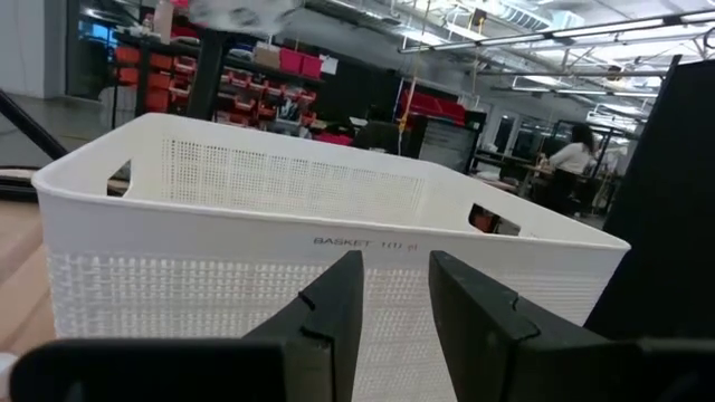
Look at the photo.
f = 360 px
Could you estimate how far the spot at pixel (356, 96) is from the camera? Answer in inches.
Roughly 160.1 in from the viewpoint.

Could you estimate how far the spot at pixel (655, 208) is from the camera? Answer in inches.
Roughly 62.2 in from the viewpoint.

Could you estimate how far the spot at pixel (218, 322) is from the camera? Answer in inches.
Roughly 6.4 in from the viewpoint.

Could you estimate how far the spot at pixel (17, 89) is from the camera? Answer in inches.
Roughly 152.8 in from the viewpoint.

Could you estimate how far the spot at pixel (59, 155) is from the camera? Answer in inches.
Roughly 23.6 in from the viewpoint.

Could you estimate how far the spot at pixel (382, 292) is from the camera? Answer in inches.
Roughly 7.3 in from the viewpoint.

